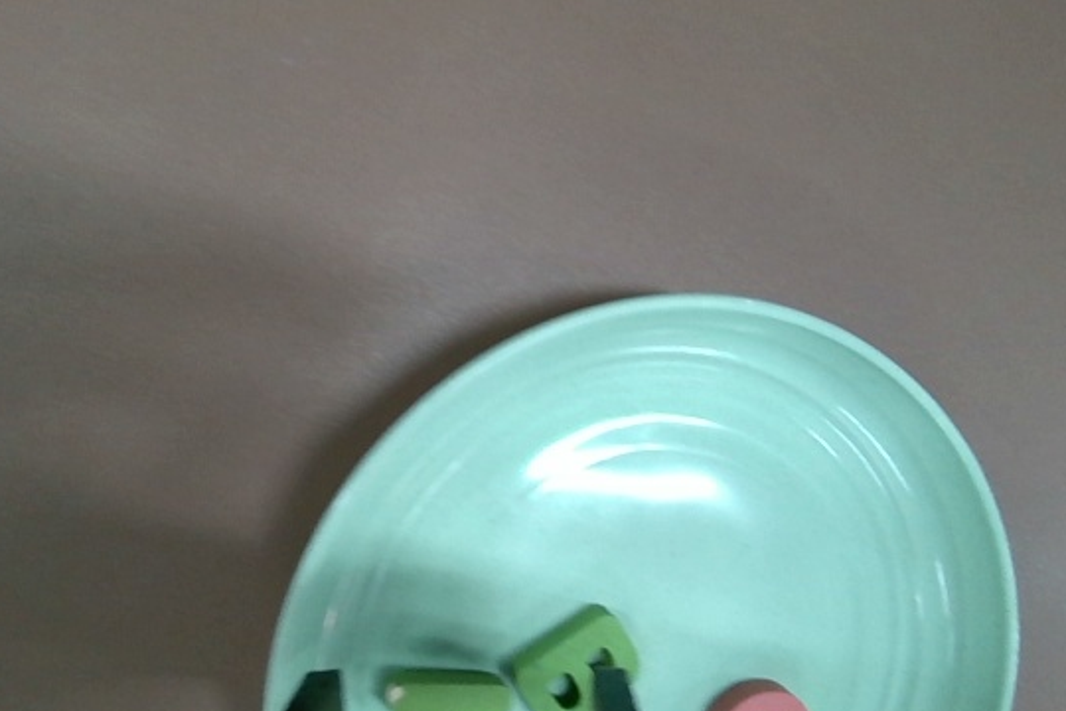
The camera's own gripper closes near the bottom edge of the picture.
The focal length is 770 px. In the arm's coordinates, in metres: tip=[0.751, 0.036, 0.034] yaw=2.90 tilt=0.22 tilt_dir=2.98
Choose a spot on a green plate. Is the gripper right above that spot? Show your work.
Green plate: at (715, 469)
Where the gripper would land: (447, 657)
Gap right in the picture ≈ 0.071 m
Gap up in the picture ≈ 0.044 m
Picture right, in the arm's axes = (cos(yaw), sin(yaw)) = (cos(2.90), sin(2.90)) = (-0.971, 0.239)
Picture up, in the arm's axes = (-sin(yaw), cos(yaw)) = (-0.239, -0.971)
Move = gap right × picture right + gap up × picture up = 0.071 × (-0.971, 0.239) + 0.044 × (-0.239, -0.971) = (-0.079, -0.026) m
Target = tip + move = (0.751, 0.036) + (-0.079, -0.026) = (0.672, 0.010) m
Length of the move = √((-0.079)² + (-0.026)²) = 0.083 m
Lined up (within 0.02 m)? 0.083 ≥ 0.02, so no
